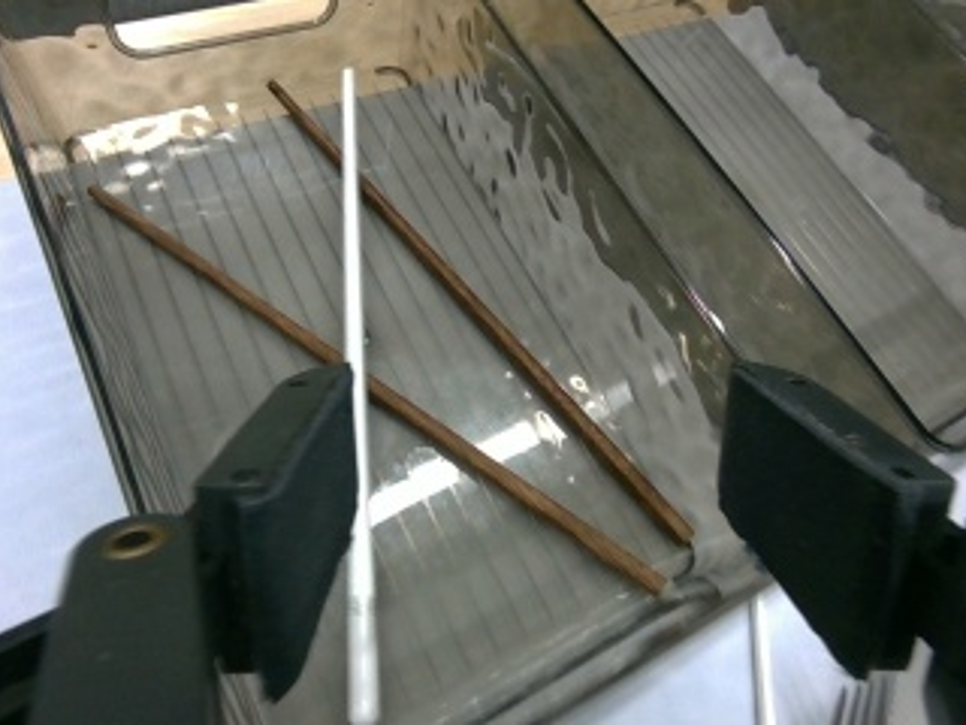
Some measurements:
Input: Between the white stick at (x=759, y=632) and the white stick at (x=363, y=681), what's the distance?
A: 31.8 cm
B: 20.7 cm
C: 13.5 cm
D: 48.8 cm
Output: C: 13.5 cm
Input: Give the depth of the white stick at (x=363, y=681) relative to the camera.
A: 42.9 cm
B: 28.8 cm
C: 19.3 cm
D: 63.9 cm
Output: C: 19.3 cm
